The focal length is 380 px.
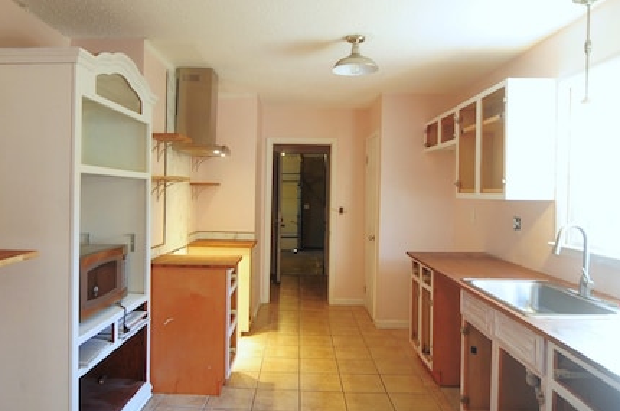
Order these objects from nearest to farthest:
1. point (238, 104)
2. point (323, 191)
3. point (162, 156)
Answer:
point (162, 156) → point (238, 104) → point (323, 191)

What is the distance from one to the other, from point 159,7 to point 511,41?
2313 millimetres

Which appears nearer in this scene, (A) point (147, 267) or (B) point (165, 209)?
(A) point (147, 267)

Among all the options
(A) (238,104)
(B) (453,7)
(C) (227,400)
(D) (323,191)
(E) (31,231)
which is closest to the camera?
(E) (31,231)

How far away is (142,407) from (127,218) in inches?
48.2

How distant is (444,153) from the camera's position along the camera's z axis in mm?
4030

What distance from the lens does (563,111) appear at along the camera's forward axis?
2466mm

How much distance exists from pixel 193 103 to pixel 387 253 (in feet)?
7.95

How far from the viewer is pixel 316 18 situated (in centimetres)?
226

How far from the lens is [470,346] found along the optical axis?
2.41 meters

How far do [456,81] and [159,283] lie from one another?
3162mm

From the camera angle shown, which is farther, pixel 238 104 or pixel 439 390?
pixel 238 104

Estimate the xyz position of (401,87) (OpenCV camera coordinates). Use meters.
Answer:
(0.90, -1.19, 3.85)

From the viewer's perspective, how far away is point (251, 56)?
293 centimetres

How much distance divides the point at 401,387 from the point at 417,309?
640 millimetres

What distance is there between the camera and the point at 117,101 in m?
2.17

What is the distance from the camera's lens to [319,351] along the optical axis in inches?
137

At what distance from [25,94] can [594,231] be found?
308cm

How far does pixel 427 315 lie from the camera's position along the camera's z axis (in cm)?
305

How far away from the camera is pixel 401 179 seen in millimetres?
4053

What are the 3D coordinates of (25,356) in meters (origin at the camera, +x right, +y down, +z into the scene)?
(-1.31, 0.69, 1.68)

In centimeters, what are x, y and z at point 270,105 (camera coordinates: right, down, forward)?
(-51, -124, 464)

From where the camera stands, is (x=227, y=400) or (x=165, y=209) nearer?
(x=227, y=400)
